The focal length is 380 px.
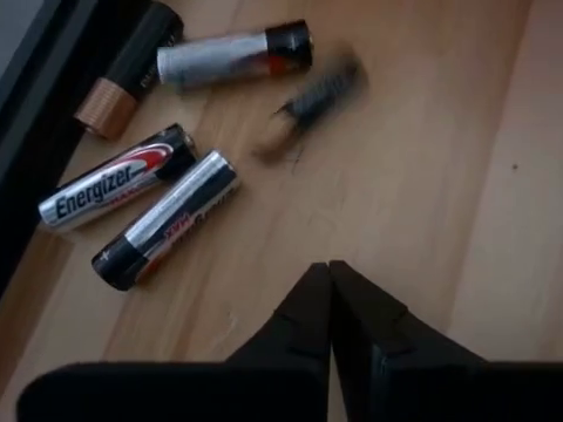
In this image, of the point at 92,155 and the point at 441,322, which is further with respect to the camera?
the point at 92,155

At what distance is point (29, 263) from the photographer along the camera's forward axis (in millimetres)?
122

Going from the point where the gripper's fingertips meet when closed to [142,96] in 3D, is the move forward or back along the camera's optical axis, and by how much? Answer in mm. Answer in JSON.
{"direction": "forward", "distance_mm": 20}

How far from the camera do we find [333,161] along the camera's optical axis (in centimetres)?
11.4

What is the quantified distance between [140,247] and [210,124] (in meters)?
0.045

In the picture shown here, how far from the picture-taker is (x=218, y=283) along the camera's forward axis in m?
0.111

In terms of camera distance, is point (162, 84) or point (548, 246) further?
point (162, 84)

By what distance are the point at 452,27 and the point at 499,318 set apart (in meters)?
0.088

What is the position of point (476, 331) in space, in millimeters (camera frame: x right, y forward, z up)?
(51, 98, -32)

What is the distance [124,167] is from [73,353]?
0.058 m

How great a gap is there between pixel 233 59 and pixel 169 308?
78 mm

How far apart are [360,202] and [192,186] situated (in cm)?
4.8

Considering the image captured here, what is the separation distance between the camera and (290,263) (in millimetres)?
109

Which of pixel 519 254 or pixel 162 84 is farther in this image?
pixel 162 84

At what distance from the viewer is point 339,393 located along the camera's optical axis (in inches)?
3.90

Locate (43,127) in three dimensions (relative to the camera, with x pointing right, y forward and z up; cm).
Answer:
(-7.3, 11.7, 2.6)

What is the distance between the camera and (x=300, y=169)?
11.5 cm

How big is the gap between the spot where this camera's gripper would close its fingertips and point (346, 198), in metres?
0.025

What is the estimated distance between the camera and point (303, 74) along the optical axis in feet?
0.399

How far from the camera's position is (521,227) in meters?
0.101

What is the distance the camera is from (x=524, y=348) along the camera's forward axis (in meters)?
0.095

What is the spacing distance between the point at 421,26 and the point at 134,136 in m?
0.099

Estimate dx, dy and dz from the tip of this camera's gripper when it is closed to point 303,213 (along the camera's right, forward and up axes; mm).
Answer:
(-6, 3, 19)

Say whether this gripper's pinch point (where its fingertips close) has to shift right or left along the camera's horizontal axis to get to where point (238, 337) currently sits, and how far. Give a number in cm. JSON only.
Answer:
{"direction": "left", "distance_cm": 2.4}

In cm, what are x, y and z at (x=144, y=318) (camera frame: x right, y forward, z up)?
(-4.0, 11.2, -3.2)
